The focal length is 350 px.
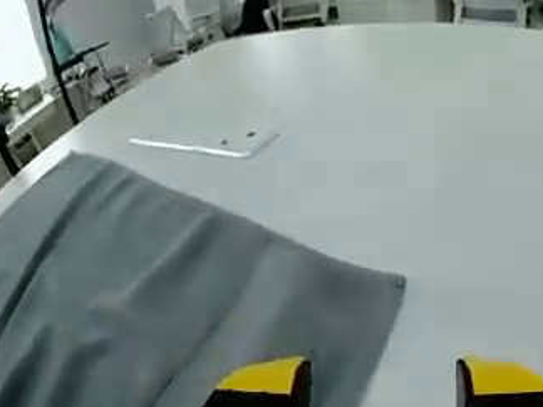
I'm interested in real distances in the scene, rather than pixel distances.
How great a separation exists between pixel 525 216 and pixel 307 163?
0.197 m

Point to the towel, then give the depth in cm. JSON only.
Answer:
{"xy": [136, 332], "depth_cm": 23.1}

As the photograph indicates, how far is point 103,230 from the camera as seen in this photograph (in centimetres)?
35.7

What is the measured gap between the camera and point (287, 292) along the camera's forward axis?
0.218 metres

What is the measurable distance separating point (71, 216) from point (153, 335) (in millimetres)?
270

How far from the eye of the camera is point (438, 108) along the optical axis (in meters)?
0.345

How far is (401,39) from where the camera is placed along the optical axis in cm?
60.1

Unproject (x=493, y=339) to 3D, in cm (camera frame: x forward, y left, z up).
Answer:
(14.5, -10.8, -7.1)

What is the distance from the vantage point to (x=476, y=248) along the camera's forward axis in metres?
0.193

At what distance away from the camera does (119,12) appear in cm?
409.6

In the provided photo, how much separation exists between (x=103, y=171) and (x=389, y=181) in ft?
1.364

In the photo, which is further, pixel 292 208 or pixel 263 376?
pixel 292 208

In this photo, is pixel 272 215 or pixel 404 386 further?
pixel 272 215

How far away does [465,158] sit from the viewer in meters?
0.266

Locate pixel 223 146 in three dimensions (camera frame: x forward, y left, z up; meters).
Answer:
(0.417, 0.058, 0.066)

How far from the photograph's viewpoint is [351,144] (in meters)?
0.333

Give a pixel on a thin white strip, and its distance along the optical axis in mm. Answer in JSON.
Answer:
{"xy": [203, 143], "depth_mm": 444}

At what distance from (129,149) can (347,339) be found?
0.462 metres

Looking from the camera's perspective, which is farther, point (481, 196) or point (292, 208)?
point (292, 208)
